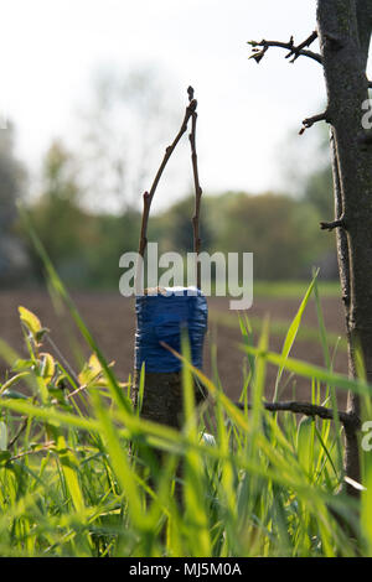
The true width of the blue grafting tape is 0.062 m.
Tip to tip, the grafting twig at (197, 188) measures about 0.176 m.
